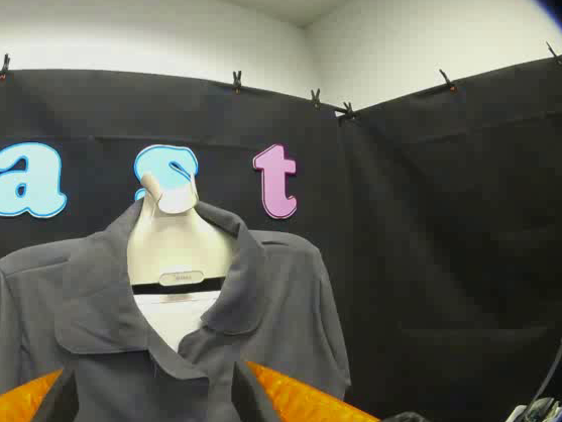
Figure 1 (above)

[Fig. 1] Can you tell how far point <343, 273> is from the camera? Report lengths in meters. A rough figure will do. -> 1.3
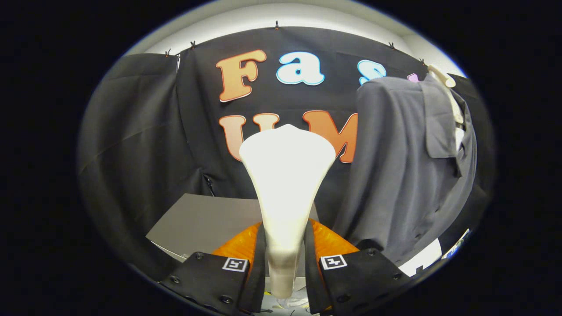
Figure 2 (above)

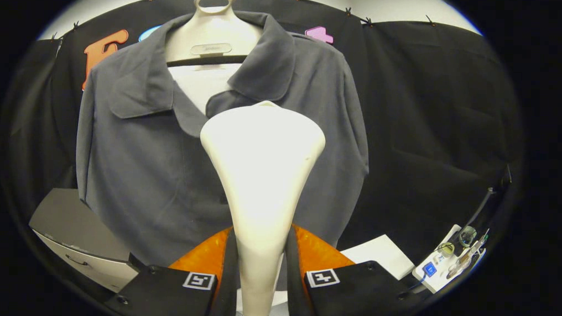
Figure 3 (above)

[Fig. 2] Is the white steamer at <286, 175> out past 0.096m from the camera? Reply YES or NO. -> YES
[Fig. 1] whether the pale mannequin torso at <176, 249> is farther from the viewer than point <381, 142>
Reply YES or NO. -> NO
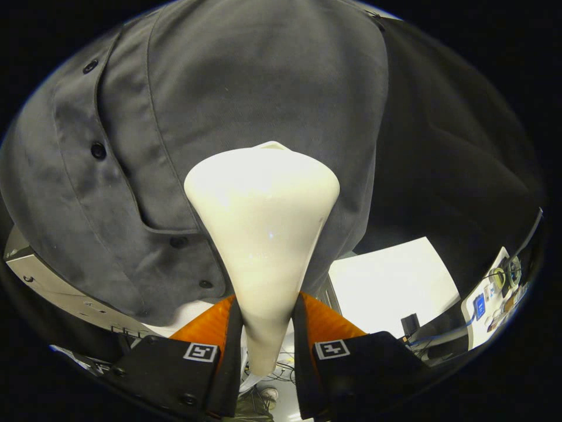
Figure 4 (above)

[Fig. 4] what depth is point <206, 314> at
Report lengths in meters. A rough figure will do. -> 0.1
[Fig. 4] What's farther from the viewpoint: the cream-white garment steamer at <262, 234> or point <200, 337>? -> cream-white garment steamer at <262, 234>
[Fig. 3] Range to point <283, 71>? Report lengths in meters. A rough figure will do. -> 0.2
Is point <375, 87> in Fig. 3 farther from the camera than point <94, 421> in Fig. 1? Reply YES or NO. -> YES
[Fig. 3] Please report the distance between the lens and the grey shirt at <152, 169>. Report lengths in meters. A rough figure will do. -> 0.2
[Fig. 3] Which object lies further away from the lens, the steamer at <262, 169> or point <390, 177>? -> point <390, 177>
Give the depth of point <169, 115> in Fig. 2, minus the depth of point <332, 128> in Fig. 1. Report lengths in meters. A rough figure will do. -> -0.9
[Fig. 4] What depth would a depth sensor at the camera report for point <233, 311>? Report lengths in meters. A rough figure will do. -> 0.1
